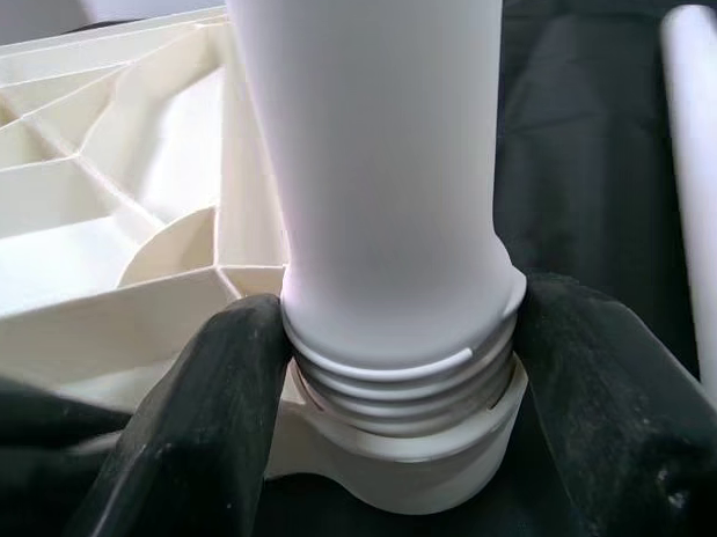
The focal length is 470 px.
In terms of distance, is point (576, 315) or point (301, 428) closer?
point (576, 315)

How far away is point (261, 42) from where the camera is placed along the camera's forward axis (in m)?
0.06

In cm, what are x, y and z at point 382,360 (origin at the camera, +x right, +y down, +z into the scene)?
(0.4, 1.5, 7.9)

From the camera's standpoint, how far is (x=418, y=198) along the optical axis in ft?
0.22

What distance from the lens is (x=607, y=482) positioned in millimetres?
61

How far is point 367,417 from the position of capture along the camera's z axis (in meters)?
0.09

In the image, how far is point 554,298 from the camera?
0.08 m

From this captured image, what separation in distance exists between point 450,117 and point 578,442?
50 millimetres

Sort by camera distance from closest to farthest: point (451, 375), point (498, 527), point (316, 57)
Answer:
point (316, 57) < point (451, 375) < point (498, 527)

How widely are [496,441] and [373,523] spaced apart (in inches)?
1.60

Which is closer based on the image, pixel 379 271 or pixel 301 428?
pixel 379 271

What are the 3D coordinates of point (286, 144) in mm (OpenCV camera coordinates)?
(-10, -18, 67)

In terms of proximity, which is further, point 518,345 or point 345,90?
point 518,345

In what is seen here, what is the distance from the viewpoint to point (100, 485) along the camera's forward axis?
0.188ft

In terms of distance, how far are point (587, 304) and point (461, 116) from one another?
3.7 cm

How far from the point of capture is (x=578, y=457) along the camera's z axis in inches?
2.69

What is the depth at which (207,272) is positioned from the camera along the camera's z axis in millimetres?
105

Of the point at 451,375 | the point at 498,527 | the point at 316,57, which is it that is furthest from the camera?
the point at 498,527

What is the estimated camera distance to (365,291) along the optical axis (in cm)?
7.5

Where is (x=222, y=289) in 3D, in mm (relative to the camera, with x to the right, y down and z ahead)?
(-31, 5, 108)
